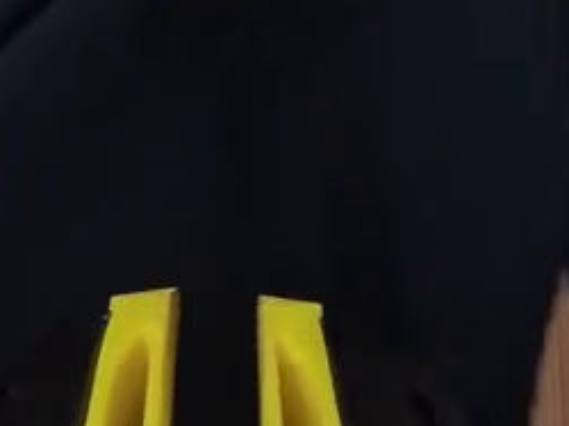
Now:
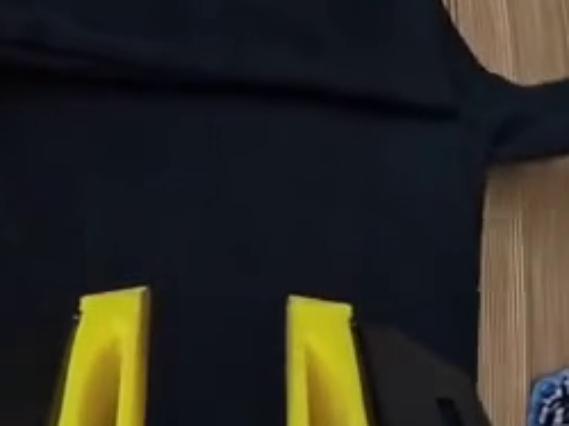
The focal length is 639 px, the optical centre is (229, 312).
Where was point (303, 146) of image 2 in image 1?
[395, 264]
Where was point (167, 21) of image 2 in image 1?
[227, 161]
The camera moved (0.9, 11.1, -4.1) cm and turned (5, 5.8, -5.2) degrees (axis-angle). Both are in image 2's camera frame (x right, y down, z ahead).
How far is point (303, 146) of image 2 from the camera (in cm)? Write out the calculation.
Match in image 1: (395, 264)
Lens distortion: small
Corrected for the turn = (395, 264) rotated by (-5, -5.8, 5.2) degrees = (328, 332)
Shift in y = 332 - 146 = 186 px
Pixels from centre = 332 - 312 = 20 px
Depth = (focal length * move down - pixels from centre * move ahead) / shift = (639 * 11.1 - 20 * (-4.1)) / 186 = (7092.9 - (-82)) / 186 = 7174.9 / 186 = 38.6 cm
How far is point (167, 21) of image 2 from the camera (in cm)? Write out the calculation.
Match in image 1: (227, 161)
Lens distortion: too large to triangulate
Depth by eye ~ 31.7 cm
